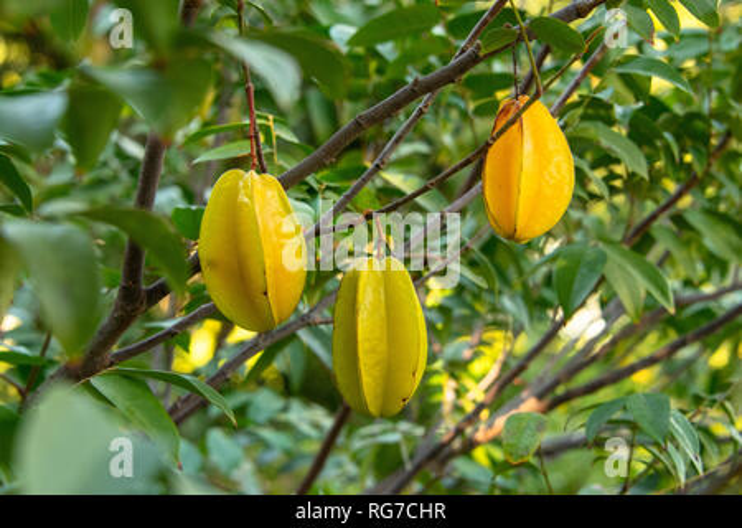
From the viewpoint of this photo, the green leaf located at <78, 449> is 0.447 meters away.
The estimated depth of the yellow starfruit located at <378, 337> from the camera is 0.725 meters.
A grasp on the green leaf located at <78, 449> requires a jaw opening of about 0.039 meters.
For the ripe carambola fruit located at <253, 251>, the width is 0.064 meters.
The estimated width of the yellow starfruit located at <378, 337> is 0.059 meters.
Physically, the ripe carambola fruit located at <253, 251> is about 0.099 meters in length.
